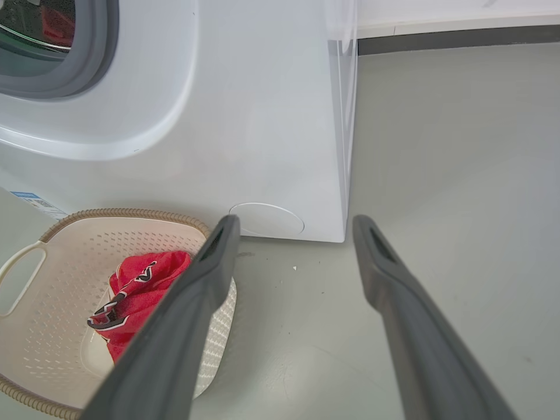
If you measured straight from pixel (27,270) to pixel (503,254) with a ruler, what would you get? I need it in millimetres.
About 928 millimetres.
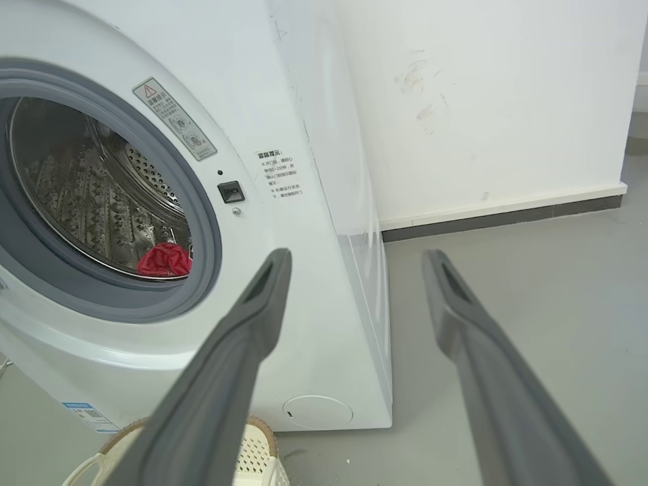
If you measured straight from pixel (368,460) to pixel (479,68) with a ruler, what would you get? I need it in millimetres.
About 854 millimetres.
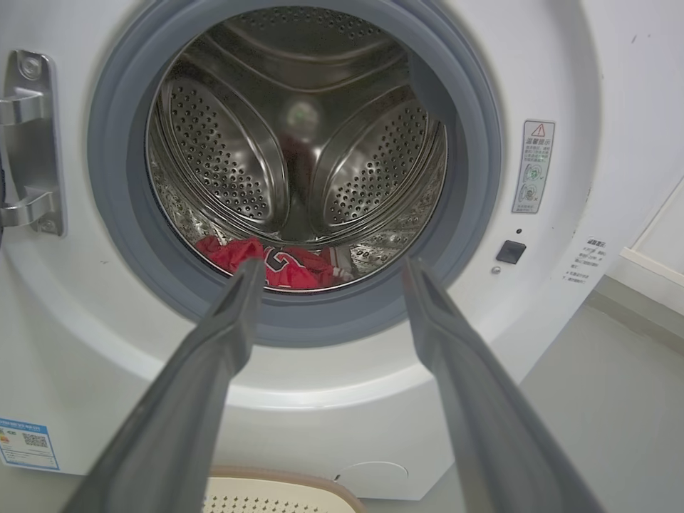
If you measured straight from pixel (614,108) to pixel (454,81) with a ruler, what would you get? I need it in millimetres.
About 126 millimetres.
